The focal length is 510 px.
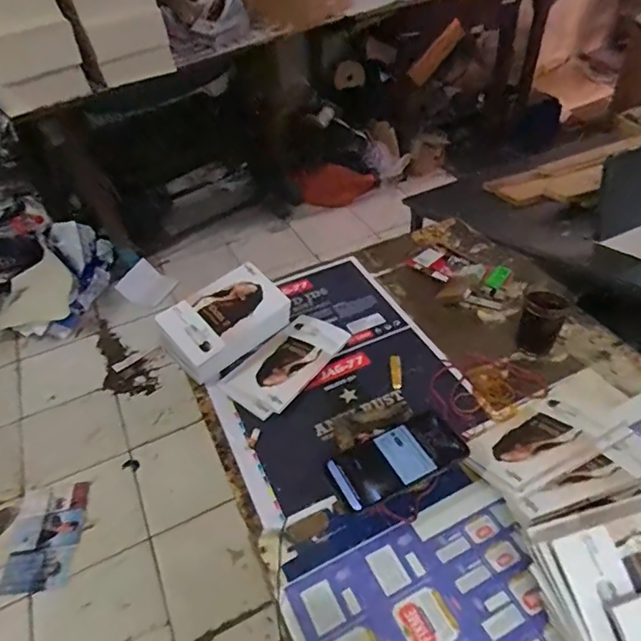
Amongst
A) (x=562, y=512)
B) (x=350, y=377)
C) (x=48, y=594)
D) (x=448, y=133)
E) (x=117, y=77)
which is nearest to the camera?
(x=562, y=512)

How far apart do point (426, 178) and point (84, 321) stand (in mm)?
1639

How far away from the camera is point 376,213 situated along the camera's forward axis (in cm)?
250.5

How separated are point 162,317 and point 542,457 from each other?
54.4 centimetres

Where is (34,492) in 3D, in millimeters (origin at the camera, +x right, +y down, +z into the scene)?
(-821, 492, 1472)

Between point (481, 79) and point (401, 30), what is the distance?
675mm

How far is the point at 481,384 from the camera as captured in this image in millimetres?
725

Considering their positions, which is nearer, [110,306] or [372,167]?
[110,306]

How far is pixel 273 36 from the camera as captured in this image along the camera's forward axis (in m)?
1.93

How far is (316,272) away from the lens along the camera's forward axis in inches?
37.34

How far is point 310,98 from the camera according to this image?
2231 mm

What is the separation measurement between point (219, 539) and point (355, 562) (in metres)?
0.90

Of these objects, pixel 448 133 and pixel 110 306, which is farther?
pixel 448 133

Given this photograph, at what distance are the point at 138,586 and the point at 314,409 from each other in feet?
2.97

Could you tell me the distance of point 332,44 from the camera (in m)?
2.08

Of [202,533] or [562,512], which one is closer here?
[562,512]

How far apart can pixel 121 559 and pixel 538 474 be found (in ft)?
3.81

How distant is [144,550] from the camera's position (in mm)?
1351

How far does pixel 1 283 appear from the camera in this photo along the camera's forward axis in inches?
86.24

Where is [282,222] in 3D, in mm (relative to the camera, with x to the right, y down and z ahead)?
(-186, -478, 2498)

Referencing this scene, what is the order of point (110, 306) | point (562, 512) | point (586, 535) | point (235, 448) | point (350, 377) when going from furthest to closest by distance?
point (110, 306) → point (350, 377) → point (235, 448) → point (562, 512) → point (586, 535)

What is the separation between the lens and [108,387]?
1.79 meters

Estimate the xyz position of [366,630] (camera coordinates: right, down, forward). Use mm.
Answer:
(45, 309, 511)
